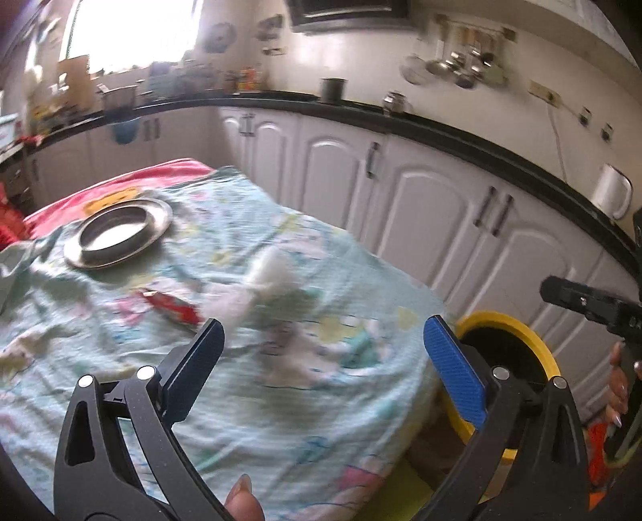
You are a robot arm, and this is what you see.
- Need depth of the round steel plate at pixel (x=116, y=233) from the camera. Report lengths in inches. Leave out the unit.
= 11.6
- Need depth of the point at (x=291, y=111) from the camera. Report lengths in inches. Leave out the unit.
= 36.4
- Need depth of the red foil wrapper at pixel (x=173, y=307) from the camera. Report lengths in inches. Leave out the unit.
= 8.1
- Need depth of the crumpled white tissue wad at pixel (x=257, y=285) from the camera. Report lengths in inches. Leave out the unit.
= 9.0
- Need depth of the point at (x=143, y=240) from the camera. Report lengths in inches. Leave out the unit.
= 11.0
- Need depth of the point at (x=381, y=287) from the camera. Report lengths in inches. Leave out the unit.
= 12.1
